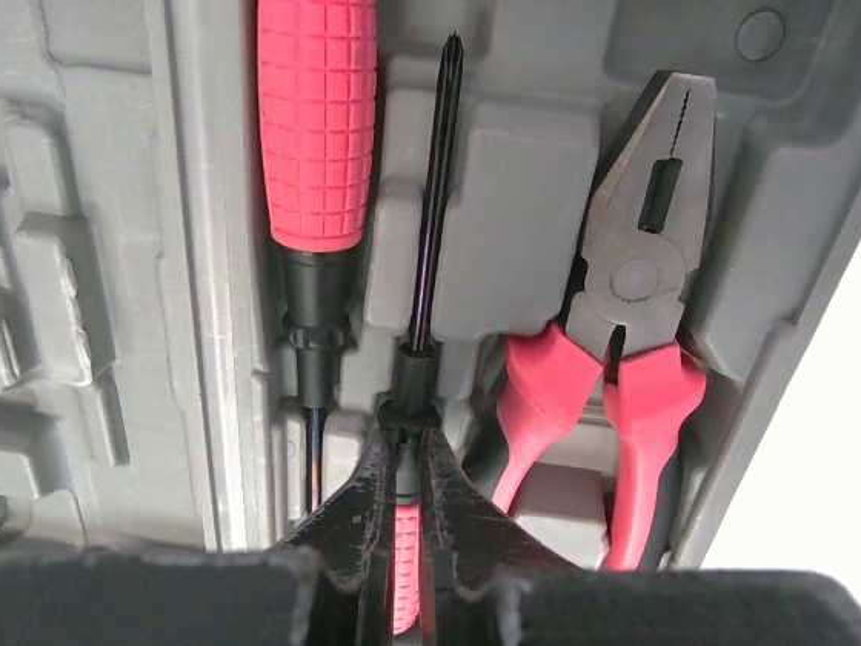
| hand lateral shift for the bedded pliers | right by 4.5cm |
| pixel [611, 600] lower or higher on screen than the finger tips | lower |
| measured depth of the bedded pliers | 11.5cm |
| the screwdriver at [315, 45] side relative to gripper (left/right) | left |
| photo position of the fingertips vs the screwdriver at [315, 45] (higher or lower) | lower |
